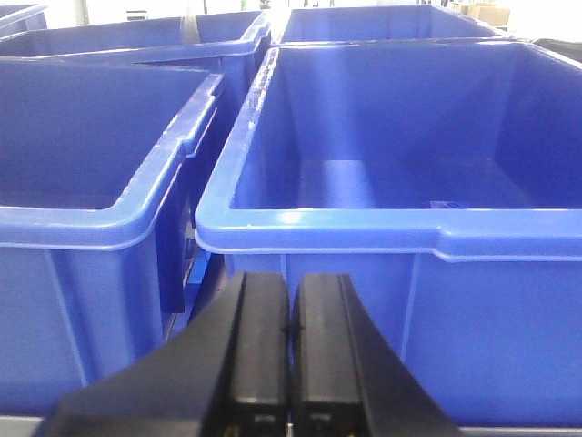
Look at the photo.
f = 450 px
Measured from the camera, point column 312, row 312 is 9.8 cm away.
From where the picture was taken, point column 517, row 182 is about 58.1 cm away.
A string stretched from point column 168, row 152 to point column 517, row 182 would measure 47.1 cm.
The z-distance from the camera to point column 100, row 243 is 22.6 cm.
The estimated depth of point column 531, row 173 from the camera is 54.9 cm.
